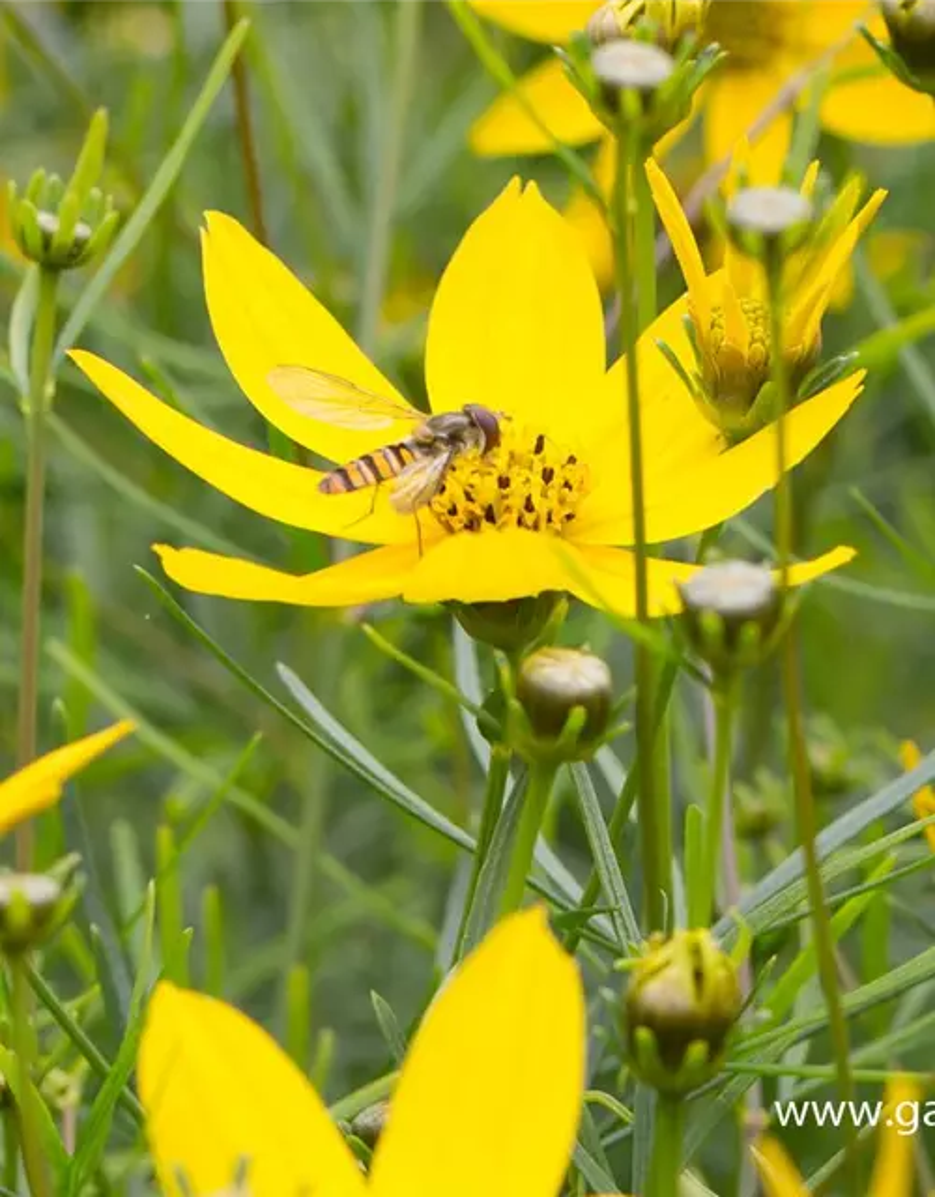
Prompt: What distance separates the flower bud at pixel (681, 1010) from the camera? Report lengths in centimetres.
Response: 17.5 centimetres.

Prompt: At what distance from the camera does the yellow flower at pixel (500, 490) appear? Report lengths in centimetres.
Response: 23.8 centimetres.

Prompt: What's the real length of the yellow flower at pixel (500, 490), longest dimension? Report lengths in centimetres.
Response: 5.2 centimetres.

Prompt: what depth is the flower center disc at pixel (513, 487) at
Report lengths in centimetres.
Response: 23.7 centimetres.

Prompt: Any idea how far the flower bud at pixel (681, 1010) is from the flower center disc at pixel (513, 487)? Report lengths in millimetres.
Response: 70 millimetres.

